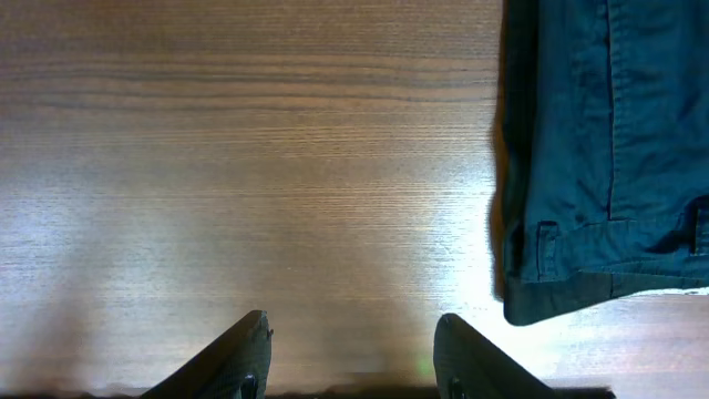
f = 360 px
* **offset from gripper axis to the navy garment at 599,144 (mm):** right 169, up 3
* **the navy garment at 599,144 along-axis offset from the jaw tips (mm):** 167
